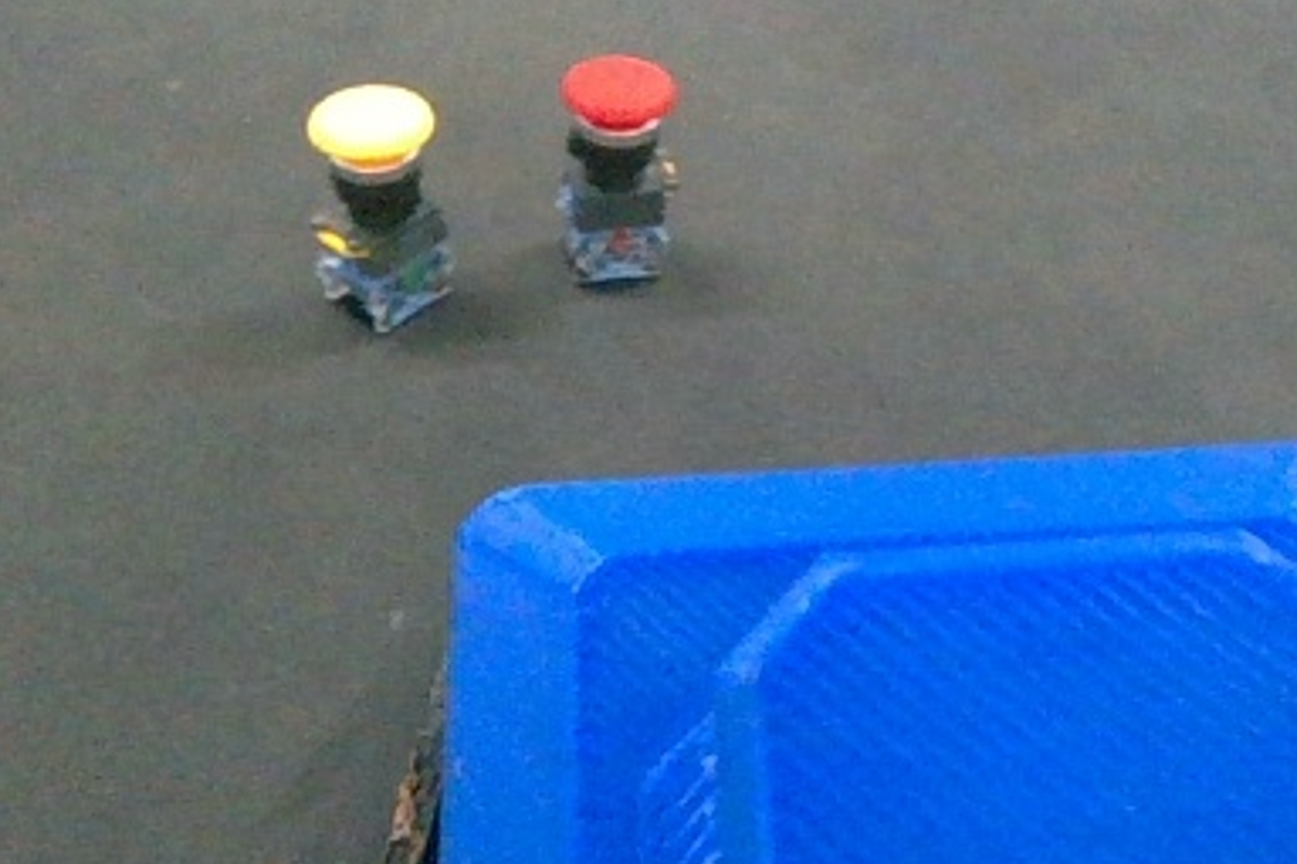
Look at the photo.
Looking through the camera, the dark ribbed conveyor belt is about 69 centimetres away.
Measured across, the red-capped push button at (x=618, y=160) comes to 4 centimetres.
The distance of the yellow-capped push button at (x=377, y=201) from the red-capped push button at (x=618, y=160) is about 8 centimetres.
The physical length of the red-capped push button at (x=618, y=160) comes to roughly 8 centimetres.
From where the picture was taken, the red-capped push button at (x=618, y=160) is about 47 centimetres away.
